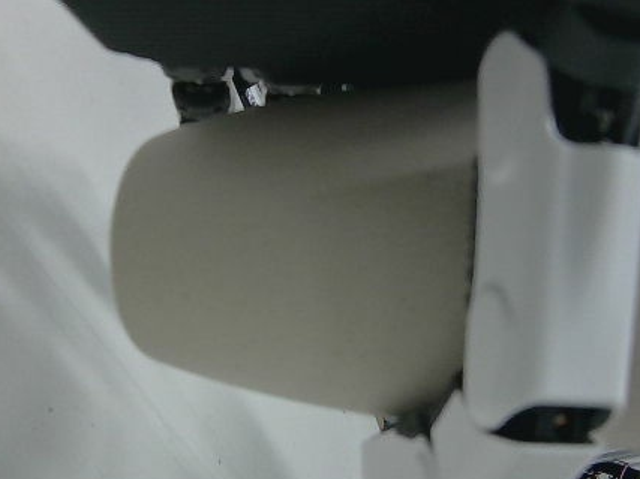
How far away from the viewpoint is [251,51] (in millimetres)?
99

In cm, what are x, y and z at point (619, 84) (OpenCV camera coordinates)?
(3.2, -1.6, 7.5)

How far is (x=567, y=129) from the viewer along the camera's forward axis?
0.077 m

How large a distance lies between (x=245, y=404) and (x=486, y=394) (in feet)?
1.215

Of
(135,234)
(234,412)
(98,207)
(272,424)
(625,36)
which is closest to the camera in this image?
(625,36)

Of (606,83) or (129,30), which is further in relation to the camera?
(129,30)

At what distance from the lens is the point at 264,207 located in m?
0.114

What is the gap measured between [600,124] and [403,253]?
36 mm

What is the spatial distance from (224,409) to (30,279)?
186mm

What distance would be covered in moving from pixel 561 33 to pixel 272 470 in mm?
436

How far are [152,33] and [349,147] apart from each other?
3.4 cm

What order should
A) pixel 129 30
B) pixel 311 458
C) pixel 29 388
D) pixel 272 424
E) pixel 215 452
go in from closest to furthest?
1. pixel 129 30
2. pixel 29 388
3. pixel 215 452
4. pixel 272 424
5. pixel 311 458

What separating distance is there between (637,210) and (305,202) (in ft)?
0.161

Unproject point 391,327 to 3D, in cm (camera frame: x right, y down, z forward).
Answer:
(1.1, 1.3, 10.6)

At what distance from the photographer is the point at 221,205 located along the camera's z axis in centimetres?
11.8

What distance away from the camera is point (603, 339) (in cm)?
8.0

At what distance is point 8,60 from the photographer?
26.5cm

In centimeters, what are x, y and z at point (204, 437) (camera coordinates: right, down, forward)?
(-6.1, 10.6, 36.4)

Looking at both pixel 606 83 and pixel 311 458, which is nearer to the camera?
pixel 606 83

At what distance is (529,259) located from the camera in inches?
3.16

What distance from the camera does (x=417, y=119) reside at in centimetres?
10.7

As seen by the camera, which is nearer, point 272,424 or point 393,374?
point 393,374

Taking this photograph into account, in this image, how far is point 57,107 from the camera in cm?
29.0
